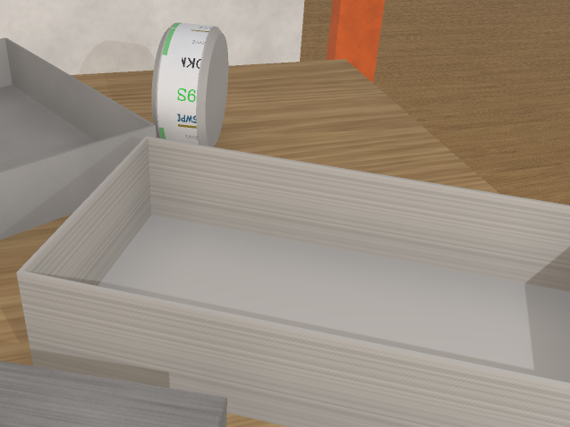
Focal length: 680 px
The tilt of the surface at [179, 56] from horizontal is 41 deg.
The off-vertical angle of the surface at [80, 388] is 90 deg.
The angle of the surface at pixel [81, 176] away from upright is 0 deg.
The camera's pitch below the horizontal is 32 deg.
